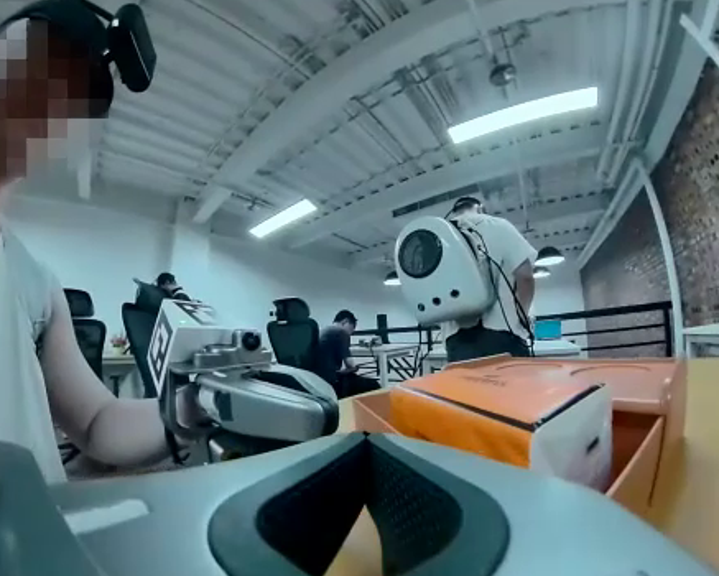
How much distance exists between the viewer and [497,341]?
0.82m

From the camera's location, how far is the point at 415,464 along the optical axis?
73 mm

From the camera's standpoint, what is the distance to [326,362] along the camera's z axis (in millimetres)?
1878

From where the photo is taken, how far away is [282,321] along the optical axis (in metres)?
1.85

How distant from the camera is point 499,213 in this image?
139.85 inches

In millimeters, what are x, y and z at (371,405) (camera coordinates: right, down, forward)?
(12, 135, 264)

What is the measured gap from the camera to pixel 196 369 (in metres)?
0.18

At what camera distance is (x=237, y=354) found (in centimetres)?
20.6

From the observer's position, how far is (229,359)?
0.20 meters

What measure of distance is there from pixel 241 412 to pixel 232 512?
0.414 ft

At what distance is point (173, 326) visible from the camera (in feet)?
0.59

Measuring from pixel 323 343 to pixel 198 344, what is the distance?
177.3cm

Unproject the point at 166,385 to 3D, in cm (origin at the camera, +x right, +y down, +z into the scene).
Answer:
(-16.5, 7.9, 17.2)

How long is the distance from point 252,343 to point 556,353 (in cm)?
122.4

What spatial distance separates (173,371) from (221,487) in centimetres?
16.1

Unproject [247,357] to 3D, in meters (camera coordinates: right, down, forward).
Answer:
(-0.104, 0.063, 0.214)

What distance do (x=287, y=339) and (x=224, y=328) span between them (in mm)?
1696
